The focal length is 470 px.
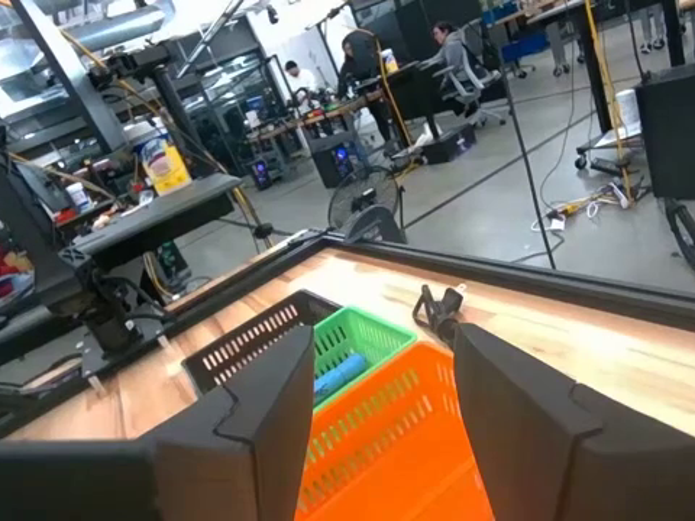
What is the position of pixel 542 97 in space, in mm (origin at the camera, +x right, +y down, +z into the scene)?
(2265, -1896, 5463)

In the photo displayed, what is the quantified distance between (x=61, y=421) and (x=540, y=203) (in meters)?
2.807

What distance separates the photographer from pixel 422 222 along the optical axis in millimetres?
3405

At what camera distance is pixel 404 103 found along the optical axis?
478.7 cm

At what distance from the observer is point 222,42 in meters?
4.862

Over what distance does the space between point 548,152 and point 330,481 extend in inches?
150.72

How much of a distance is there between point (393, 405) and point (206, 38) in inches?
203.61

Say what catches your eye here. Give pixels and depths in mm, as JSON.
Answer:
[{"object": "orange bin", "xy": [390, 420], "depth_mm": 332}]

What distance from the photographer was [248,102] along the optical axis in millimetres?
5089

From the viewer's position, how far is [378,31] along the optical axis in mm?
4649

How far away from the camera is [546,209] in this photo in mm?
2752

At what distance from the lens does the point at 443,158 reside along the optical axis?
15.757 feet

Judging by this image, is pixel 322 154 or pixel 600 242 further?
pixel 322 154

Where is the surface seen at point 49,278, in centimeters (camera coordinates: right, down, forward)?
(-40.9, 2.5, 63.5)

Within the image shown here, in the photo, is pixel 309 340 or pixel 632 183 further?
pixel 632 183

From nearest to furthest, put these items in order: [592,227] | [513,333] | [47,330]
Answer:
[513,333]
[47,330]
[592,227]

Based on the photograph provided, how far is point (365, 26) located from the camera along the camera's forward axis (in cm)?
470.9

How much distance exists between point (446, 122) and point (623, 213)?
3.079m
